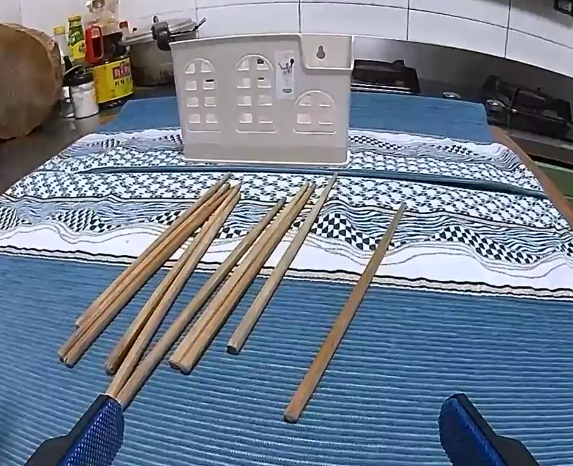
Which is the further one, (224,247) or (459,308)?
(224,247)

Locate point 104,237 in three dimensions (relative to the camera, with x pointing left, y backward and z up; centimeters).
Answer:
(16.5, -32.7, 0.0)

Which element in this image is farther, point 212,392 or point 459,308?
point 459,308

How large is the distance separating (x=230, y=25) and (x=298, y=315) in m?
1.154

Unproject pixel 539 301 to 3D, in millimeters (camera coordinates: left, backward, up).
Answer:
(-190, -244, -44)

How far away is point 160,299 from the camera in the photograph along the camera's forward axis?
24.9 cm

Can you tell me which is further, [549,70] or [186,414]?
[549,70]

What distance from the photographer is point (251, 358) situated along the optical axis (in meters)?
0.212

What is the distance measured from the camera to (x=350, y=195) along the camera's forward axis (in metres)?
0.374

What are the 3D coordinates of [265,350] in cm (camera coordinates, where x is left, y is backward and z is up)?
(1.2, -21.7, -6.7)

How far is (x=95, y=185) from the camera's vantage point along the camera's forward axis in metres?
0.412

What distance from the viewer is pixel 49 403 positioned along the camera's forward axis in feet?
0.592

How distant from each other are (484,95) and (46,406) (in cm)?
115.1

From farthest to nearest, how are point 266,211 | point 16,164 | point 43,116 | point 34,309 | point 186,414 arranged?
1. point 43,116
2. point 16,164
3. point 266,211
4. point 34,309
5. point 186,414

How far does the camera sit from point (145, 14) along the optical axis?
111.2cm

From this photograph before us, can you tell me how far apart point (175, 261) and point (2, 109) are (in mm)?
825

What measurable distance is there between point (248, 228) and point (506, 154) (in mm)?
372

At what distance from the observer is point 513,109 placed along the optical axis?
824mm

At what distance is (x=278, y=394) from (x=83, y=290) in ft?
0.575

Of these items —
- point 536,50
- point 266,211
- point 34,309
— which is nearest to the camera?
point 34,309

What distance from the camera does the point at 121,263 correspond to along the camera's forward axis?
29.3cm

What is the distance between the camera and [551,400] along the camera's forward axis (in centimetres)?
17.4

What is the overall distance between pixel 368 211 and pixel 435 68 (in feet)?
3.175
